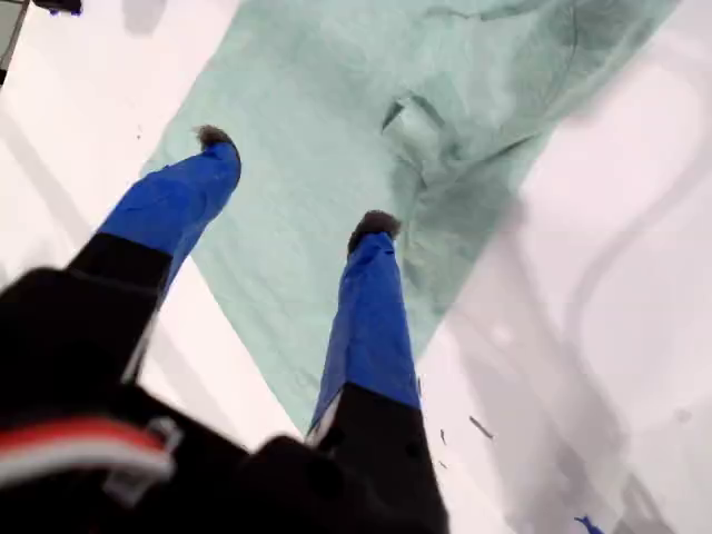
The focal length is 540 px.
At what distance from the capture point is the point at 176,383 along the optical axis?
1.453 feet

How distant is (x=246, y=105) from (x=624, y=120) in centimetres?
21.8

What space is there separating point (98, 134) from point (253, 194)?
0.559 ft

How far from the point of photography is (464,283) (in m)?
0.288

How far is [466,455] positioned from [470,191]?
0.493 feet

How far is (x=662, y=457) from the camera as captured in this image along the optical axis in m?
0.255

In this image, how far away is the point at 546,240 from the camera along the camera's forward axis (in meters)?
0.258

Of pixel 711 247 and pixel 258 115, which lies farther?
pixel 258 115

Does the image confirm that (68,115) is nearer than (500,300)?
No

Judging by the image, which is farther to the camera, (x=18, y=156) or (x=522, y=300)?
(x=18, y=156)

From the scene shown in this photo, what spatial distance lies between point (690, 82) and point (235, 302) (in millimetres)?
298

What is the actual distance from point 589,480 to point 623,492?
16 mm

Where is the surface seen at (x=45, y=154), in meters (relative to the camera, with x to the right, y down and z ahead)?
(-0.273, -0.101, 0.488)

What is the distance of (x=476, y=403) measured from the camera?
0.300m

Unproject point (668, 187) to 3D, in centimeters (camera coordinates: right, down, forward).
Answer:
(13.0, -3.3, 22.8)

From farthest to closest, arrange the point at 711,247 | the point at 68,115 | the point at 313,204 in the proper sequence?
1. the point at 68,115
2. the point at 313,204
3. the point at 711,247

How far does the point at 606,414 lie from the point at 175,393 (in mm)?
324

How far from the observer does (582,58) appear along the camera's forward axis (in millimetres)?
228

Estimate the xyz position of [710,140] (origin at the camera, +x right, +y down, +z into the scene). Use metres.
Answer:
(0.140, -0.050, 0.216)

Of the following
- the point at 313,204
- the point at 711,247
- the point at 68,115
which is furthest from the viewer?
the point at 68,115

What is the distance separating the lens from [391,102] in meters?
0.284

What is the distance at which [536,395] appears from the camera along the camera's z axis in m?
0.280

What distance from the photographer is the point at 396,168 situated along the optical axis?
29.2 cm
